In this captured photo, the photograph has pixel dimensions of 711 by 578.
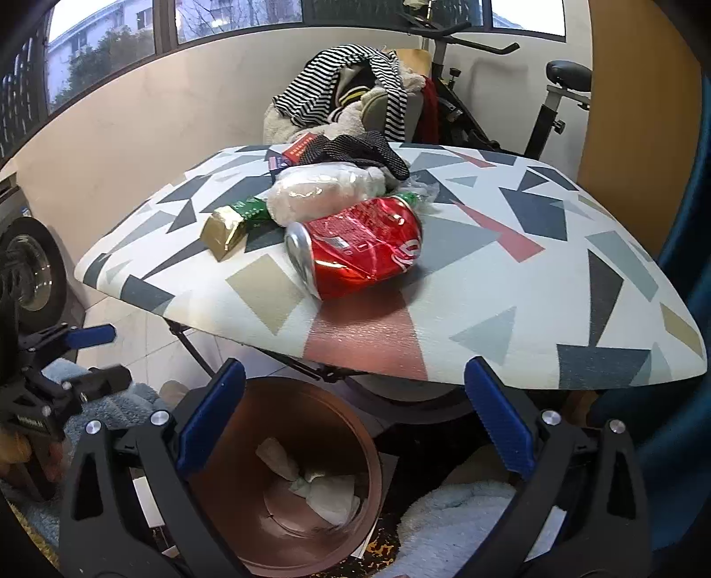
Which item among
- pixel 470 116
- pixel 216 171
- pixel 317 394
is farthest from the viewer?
pixel 470 116

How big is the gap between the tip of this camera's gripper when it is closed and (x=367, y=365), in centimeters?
4.9

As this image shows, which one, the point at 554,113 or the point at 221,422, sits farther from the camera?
the point at 554,113

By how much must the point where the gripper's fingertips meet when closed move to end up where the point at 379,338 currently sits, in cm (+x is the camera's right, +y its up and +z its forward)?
(1.4, 0.1, 5.4)

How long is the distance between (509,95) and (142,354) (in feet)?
6.263

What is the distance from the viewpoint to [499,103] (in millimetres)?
985

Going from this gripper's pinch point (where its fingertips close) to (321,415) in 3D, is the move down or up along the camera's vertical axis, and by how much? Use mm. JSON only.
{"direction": "down", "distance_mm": 140}

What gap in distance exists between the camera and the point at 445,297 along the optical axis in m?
0.203

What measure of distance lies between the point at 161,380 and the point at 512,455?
0.941m

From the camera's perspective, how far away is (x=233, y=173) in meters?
0.506

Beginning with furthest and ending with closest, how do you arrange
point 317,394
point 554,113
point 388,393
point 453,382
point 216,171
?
1. point 554,113
2. point 216,171
3. point 388,393
4. point 317,394
5. point 453,382

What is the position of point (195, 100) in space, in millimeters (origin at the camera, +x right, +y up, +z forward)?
(-686, 787, 818)

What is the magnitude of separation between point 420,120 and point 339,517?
1.173 metres

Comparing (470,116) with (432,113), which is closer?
(432,113)

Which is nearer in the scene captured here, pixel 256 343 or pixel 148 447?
pixel 148 447

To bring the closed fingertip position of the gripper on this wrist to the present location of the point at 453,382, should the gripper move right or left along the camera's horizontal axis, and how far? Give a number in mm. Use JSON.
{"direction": "right", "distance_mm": 61}

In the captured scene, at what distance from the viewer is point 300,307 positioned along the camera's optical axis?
0.207 meters

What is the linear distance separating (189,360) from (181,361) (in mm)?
34

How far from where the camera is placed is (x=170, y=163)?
0.923 meters

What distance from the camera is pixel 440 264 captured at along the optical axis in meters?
0.231

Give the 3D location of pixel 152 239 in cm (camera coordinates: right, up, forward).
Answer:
(-30.8, 6.8, 32.5)

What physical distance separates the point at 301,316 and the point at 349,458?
325mm

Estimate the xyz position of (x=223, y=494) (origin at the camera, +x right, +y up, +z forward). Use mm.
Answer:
(-213, -335, 302)

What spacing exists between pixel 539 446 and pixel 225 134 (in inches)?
52.91

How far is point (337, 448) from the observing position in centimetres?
38.9

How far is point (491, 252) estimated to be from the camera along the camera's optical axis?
0.240 metres

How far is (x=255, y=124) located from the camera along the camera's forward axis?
103.3 centimetres
